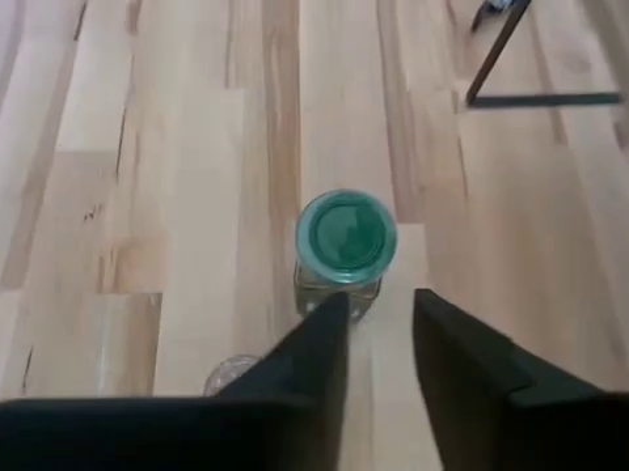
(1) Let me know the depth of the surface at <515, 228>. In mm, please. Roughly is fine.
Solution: 310 mm
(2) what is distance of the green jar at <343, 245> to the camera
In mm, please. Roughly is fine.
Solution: 188 mm
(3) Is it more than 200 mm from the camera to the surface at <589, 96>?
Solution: yes
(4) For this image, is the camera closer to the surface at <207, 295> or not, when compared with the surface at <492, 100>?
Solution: yes
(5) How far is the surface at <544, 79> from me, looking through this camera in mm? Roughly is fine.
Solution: 361 mm
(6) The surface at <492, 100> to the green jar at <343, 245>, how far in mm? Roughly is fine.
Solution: 245 mm
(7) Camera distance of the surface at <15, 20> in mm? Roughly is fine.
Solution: 367 mm
